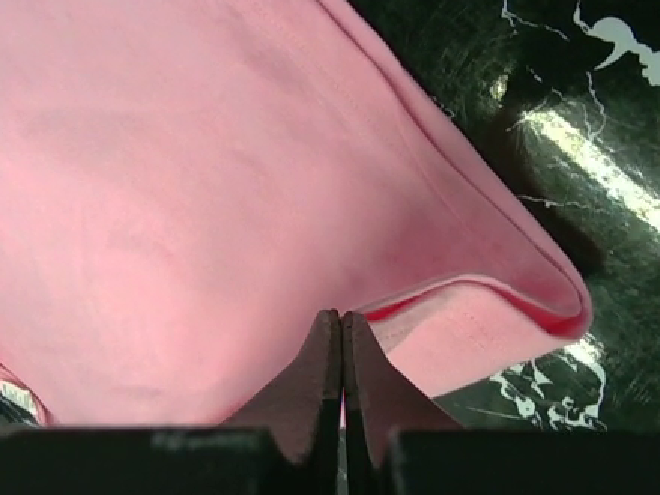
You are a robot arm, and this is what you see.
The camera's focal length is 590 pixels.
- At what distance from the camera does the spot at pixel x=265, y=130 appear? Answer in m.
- 0.226 m.
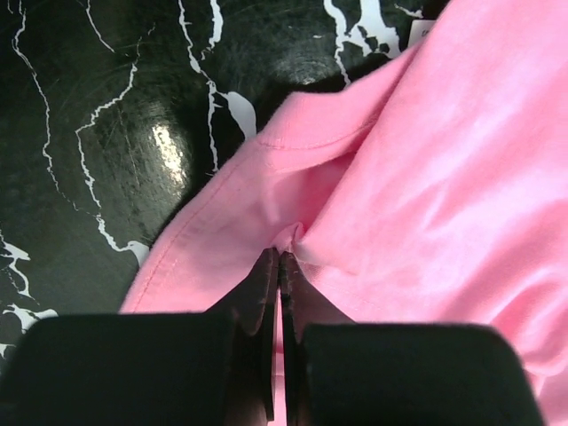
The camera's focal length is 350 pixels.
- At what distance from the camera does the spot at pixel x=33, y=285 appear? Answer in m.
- 0.145 m.
